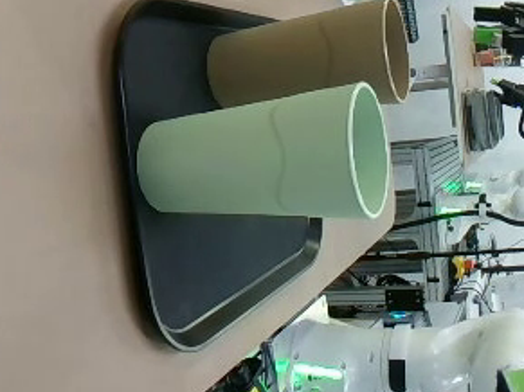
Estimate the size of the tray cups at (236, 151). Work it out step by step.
Physical span ≈ 17.5 cm
Edges: (137, 151), (389, 151)
Apparent span = 389 - 137 = 252 px
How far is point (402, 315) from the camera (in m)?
2.488
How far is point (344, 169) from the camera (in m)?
0.376
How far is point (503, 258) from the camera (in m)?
2.759
